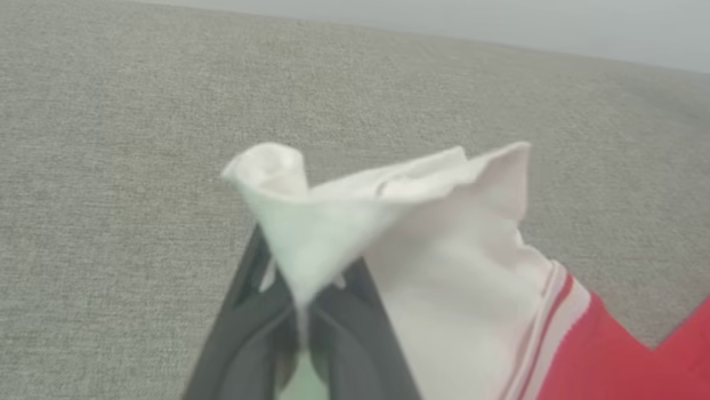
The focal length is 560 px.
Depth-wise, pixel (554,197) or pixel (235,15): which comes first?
pixel (554,197)

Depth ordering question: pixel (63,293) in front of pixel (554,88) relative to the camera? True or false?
True

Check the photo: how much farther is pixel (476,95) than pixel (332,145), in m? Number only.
0.074

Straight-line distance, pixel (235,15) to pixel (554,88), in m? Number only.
0.239

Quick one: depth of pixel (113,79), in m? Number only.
0.307

